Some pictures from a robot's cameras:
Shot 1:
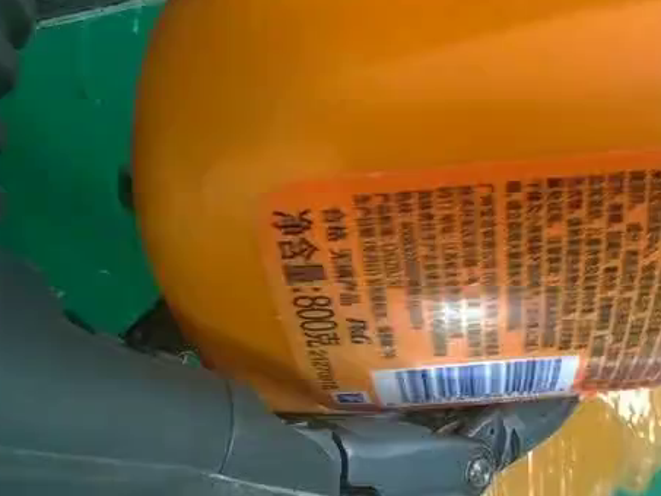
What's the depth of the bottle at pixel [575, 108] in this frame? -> 76 mm.
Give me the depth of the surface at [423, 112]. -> 80 mm.
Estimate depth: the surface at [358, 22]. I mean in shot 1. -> 83 mm.
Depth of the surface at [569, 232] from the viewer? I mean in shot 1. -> 83 mm.
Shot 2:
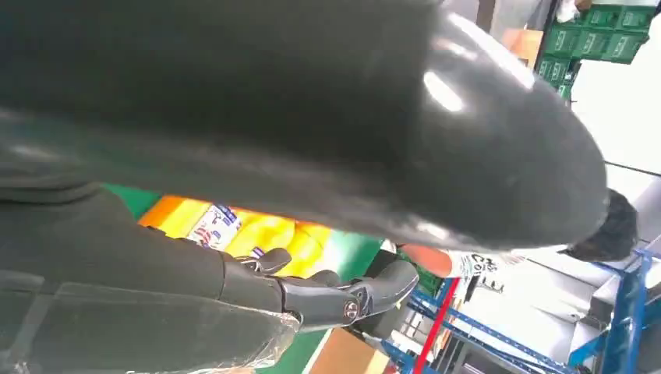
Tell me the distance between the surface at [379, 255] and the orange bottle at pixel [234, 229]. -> 630 mm.
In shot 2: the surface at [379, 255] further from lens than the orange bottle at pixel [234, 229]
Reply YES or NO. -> YES.
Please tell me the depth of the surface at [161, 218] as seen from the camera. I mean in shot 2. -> 277 mm.
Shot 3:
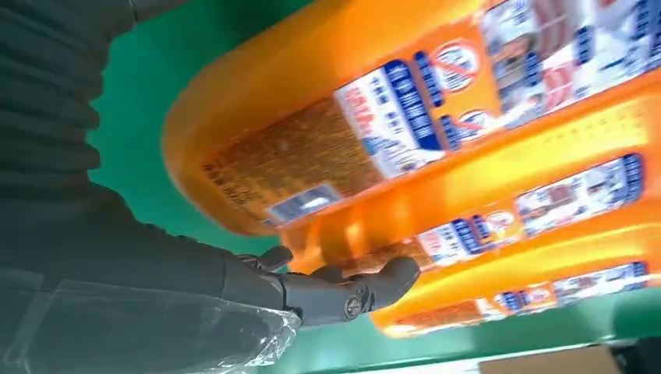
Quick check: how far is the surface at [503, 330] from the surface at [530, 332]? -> 47 mm.
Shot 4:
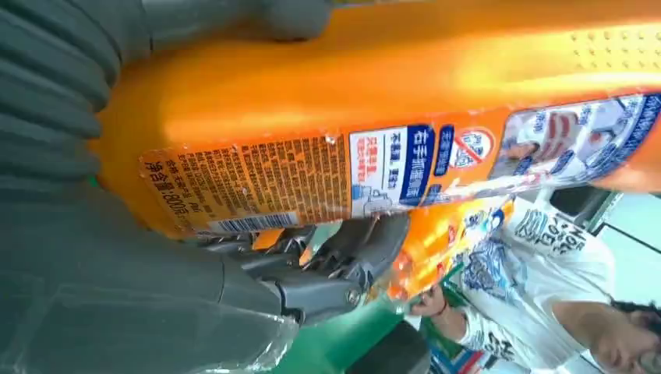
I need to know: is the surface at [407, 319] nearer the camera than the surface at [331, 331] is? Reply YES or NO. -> NO.
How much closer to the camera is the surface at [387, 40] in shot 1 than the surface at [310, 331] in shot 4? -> 440 mm.
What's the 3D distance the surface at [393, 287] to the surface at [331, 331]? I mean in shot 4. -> 143 mm.
